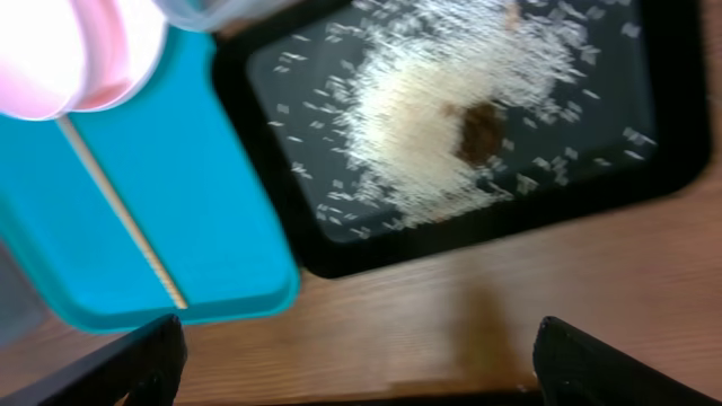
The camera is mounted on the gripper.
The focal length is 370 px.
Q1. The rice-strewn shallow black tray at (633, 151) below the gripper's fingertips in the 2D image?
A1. no

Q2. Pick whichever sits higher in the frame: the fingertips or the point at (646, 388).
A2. the fingertips

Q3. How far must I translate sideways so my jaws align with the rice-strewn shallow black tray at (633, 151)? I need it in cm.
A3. 18.6 cm to the right

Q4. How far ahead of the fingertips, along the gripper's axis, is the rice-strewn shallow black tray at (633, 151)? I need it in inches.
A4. roughly 6.6 in

